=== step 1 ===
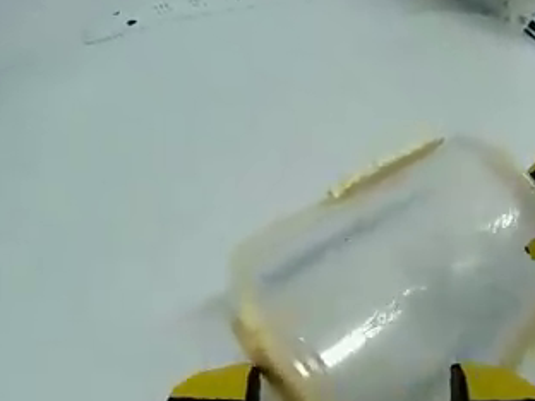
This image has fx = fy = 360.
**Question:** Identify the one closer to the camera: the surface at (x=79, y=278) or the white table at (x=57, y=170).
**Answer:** The surface at (x=79, y=278).

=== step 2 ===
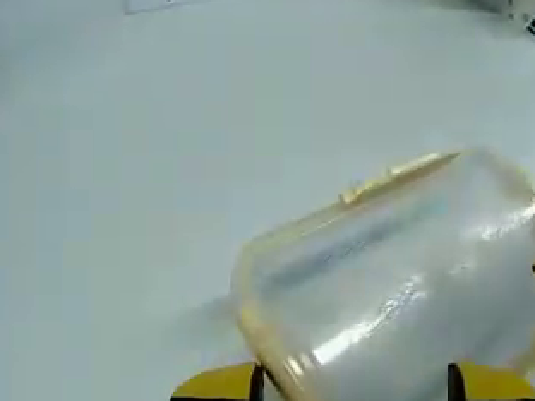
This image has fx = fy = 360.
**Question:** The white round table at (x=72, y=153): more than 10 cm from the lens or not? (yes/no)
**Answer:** Yes.

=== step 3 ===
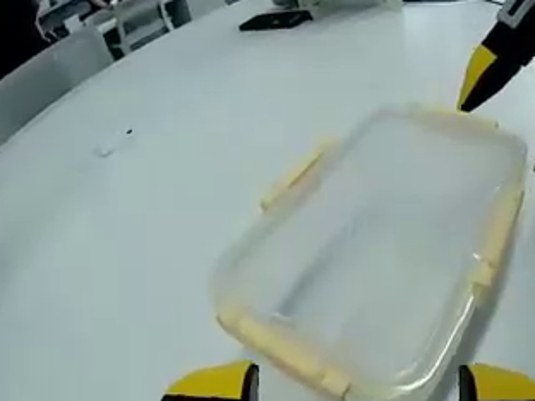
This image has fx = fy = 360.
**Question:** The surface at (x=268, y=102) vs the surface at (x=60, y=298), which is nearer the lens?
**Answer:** The surface at (x=60, y=298).

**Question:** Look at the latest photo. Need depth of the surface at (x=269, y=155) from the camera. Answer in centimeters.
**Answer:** 35.3 cm.

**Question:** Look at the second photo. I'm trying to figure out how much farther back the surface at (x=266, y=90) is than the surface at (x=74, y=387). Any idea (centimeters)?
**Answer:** 13.7 cm.

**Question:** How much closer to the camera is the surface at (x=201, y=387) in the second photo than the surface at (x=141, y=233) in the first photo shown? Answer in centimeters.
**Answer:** 11.7 cm.

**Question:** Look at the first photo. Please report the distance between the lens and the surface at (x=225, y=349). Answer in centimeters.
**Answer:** 18.1 cm.

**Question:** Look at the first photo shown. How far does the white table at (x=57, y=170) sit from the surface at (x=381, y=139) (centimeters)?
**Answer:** 25.1 cm.

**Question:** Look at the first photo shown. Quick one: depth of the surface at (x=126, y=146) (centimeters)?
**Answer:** 24.8 cm.

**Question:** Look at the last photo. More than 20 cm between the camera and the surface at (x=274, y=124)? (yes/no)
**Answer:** Yes.

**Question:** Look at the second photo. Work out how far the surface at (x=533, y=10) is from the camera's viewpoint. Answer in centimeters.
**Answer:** 47.4 cm.

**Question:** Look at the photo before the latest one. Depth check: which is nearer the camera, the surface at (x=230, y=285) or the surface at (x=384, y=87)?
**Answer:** The surface at (x=230, y=285).

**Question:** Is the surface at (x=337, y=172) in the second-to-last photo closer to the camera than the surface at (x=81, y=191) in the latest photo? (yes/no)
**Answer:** Yes.

